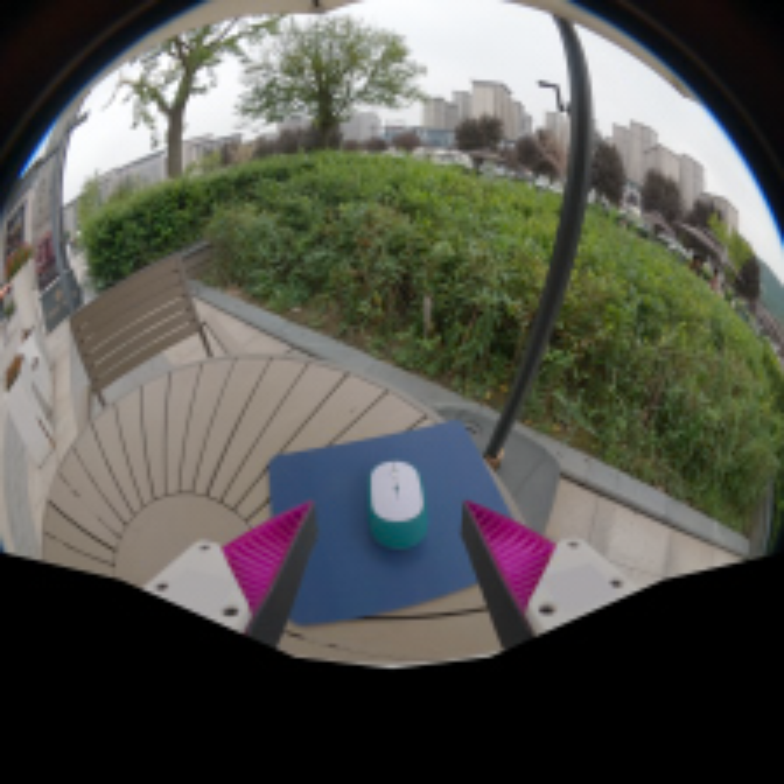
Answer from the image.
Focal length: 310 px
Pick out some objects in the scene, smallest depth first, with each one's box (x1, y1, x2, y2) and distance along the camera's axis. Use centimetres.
1. blue mouse pad: [270, 424, 508, 623], 25.4 cm
2. white and teal computer mouse: [371, 462, 427, 550], 26.8 cm

